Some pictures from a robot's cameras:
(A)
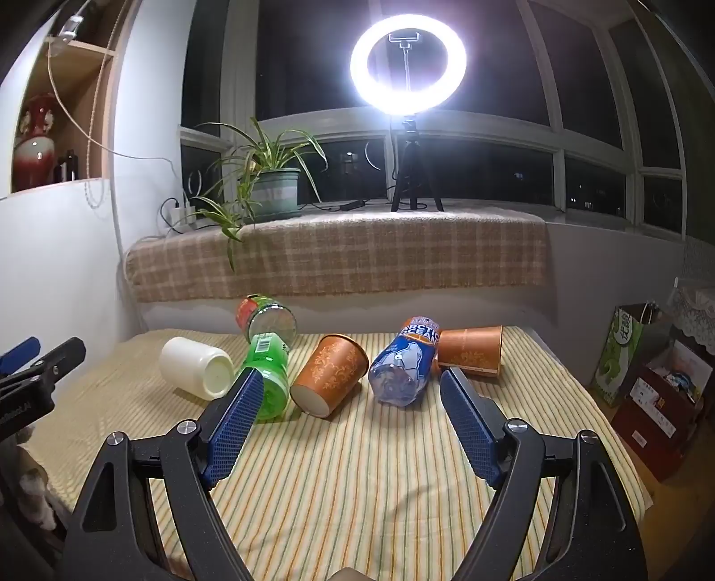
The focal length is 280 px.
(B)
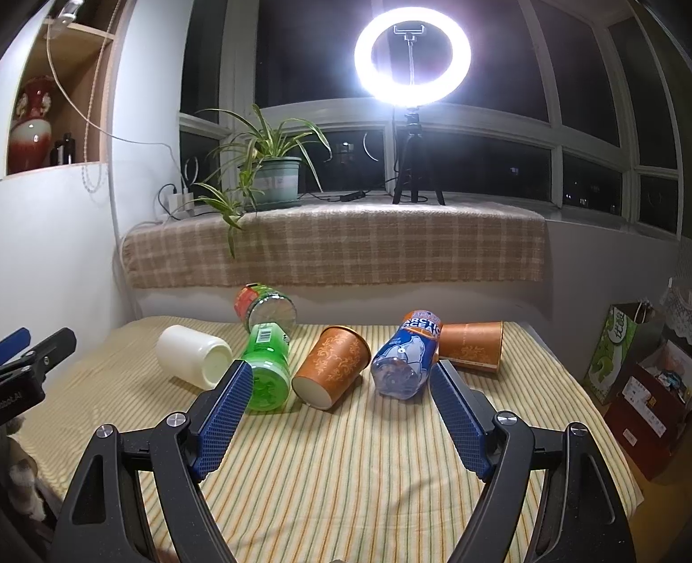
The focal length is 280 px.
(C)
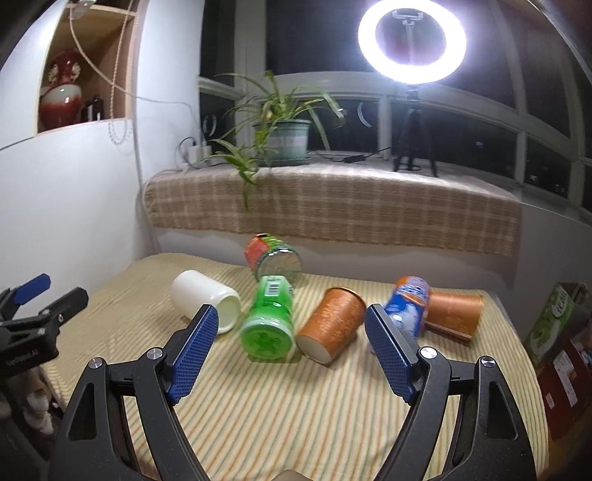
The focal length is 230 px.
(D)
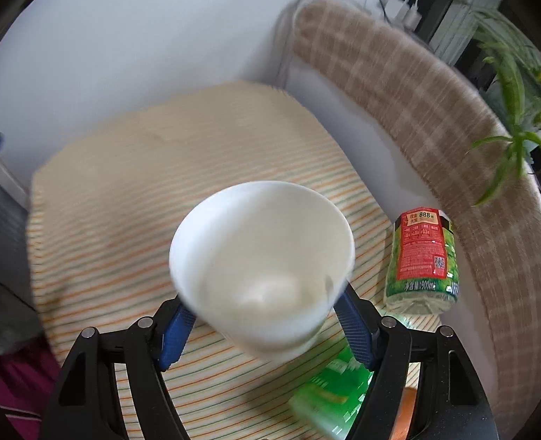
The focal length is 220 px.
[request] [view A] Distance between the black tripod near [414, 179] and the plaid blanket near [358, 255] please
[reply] 22.5 cm
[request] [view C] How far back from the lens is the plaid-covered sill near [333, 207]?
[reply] 41.6 cm
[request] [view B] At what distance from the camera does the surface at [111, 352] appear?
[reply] 36.3 cm
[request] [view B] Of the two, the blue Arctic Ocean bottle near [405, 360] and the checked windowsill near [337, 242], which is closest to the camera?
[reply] the blue Arctic Ocean bottle
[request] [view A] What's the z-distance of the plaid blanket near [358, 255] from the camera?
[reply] 46.8 cm
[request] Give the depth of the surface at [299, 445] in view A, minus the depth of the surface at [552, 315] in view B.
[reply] -23.3 cm
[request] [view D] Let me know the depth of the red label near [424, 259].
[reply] 15.4 cm
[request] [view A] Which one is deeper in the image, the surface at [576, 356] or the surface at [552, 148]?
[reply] the surface at [552, 148]
